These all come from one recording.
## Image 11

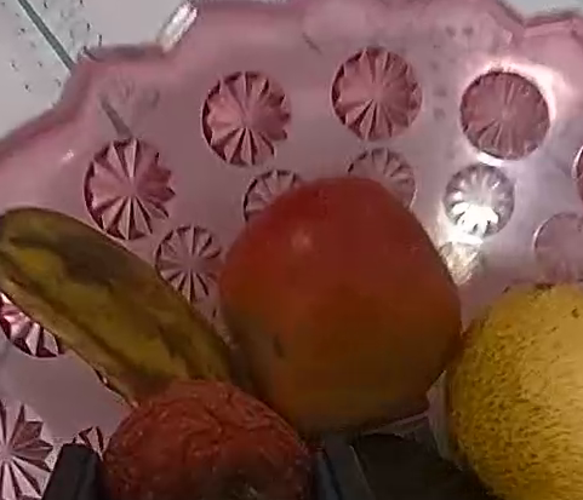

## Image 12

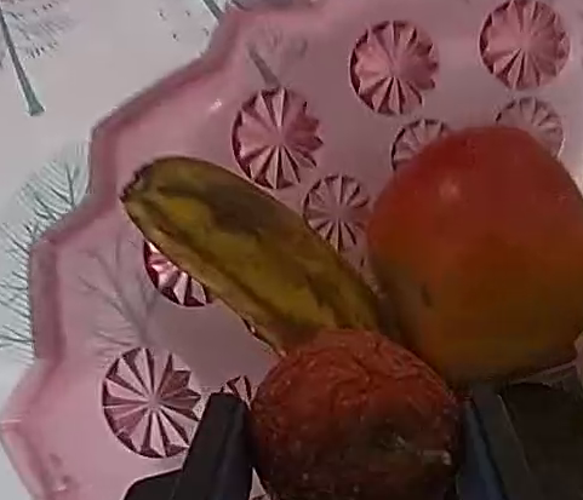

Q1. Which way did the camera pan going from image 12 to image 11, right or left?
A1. Right

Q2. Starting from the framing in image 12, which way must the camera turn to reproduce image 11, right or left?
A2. Right

